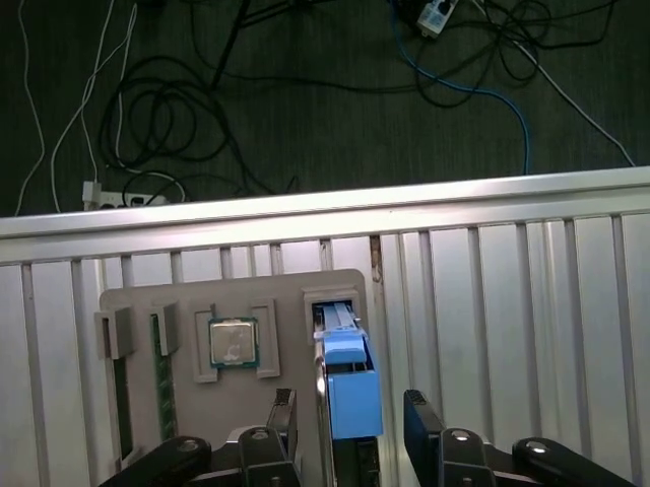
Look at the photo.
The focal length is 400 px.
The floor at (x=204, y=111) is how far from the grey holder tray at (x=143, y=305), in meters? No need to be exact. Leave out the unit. 0.99
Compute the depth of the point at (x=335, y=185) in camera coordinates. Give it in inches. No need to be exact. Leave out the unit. 46
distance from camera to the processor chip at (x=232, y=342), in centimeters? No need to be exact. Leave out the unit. 30
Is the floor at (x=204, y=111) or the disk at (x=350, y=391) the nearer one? disk
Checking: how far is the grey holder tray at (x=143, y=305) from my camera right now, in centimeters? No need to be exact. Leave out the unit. 31
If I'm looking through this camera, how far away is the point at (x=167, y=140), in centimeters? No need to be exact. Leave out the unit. 117
